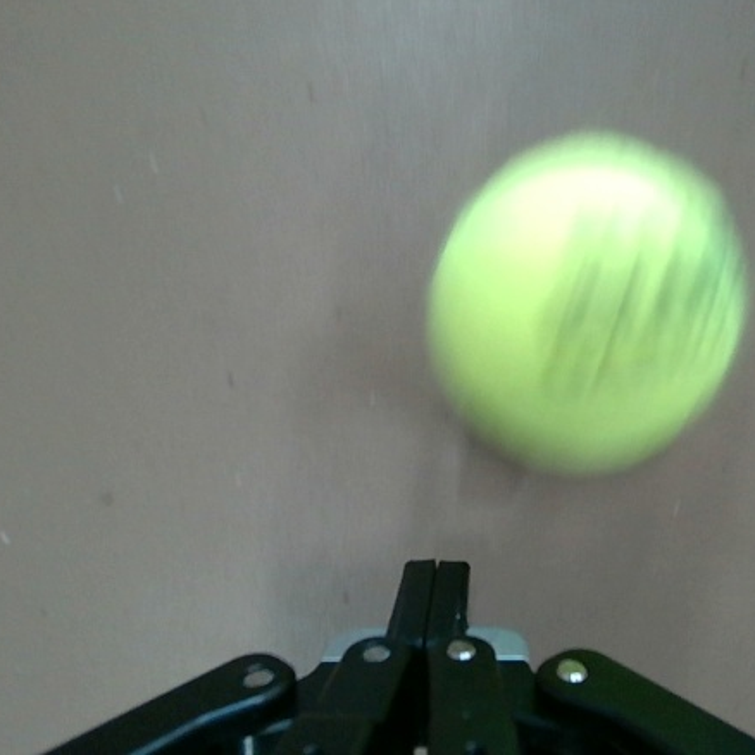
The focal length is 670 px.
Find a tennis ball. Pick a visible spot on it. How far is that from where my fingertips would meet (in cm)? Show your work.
Where the fingertips would meet: pixel (437, 601), depth ≈ 16.4 cm
Tennis ball: pixel (586, 293), depth ≈ 17.4 cm
Ahead = object depth - fingertip depth = 17.4 - 16.4 = 1.0 cm
Right of the fingertips ≈ 3.8 cm
Down from the fingertips ≈ -7.7 cm
Straight-line distance = √(ahead² + right² + down²) = √(1.0² + 3.8² + (-7.7)²) = 8.6 cm
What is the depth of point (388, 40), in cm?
17.7
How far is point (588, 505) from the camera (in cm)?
19.3
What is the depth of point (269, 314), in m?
0.185
